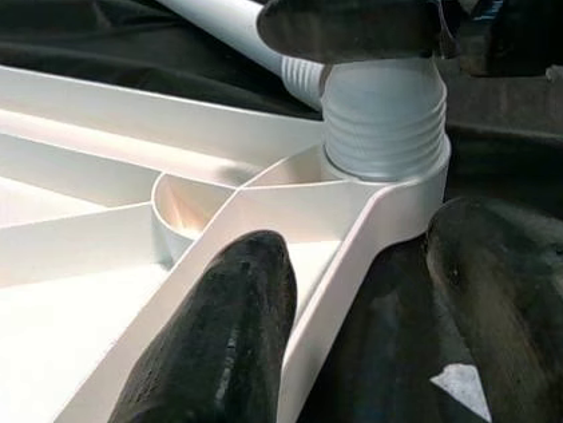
Operator: Estimate the camera's range to the loose leg at column 195, row 3. No need to be exact.
Robot: 35 centimetres
Operator: Report the depth value at pixel column 357, row 180. No need to be exact.
Robot: 20 centimetres
Operator: Of pixel column 318, row 177 and pixel column 183, row 51, is the latter farther from the camera?
Robot: Yep
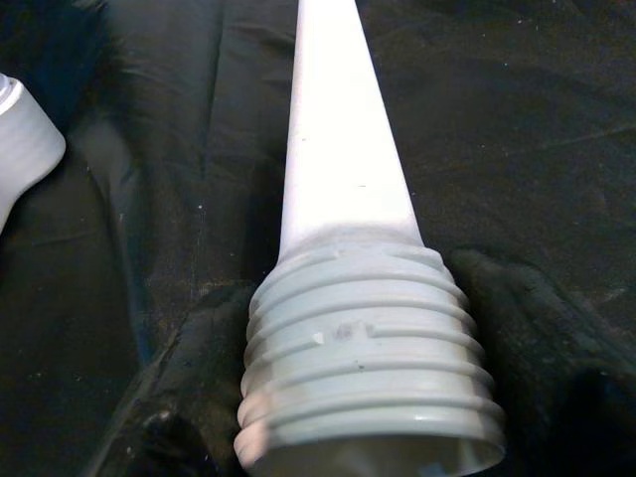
Operator: Estimate the camera's range to pixel column 368, row 208. No need to be exact.
Robot: 9 centimetres
Operator: Report the depth value at pixel column 603, row 293. No need to be exact.
Robot: 12 centimetres
Operator: Of pixel column 341, row 144 and pixel column 399, row 302, is the latter farther from the camera?
Robot: Nope
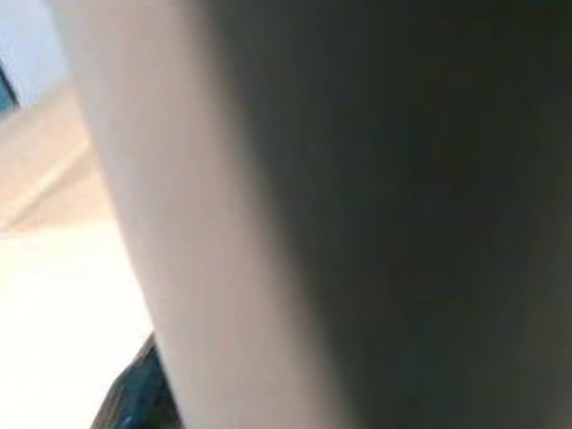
Operator: Estimate the camera's range to pixel column 362, row 3. No need to be exact.
Robot: 3 centimetres
Operator: Report the depth value at the leg at column 454, row 146. No need to be exact.
Robot: 4 centimetres
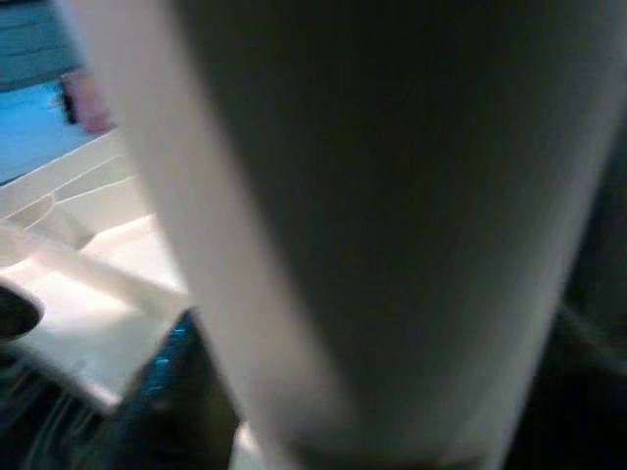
Operator: Estimate the camera's range to pixel column 330, row 21. No need to be exact.
Robot: 3 centimetres
Operator: Report the depth value at the upright white leg at column 391, row 224. No need to be exact.
Robot: 4 centimetres
